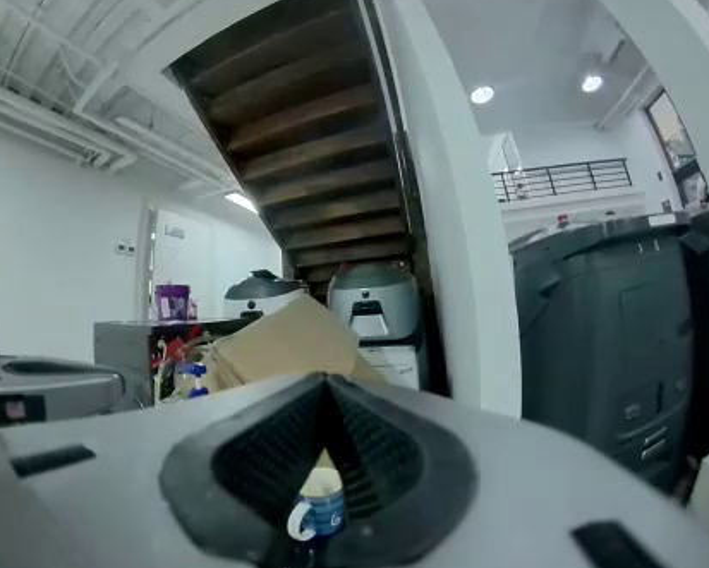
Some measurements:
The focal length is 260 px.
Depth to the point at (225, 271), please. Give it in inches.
124.9 inches
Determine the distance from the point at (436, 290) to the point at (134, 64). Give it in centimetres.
250.3 centimetres
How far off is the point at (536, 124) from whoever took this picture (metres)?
4.861 metres
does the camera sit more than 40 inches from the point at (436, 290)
Yep
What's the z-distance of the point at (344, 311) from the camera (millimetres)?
1453 millimetres
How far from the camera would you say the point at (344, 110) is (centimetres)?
138.6 centimetres
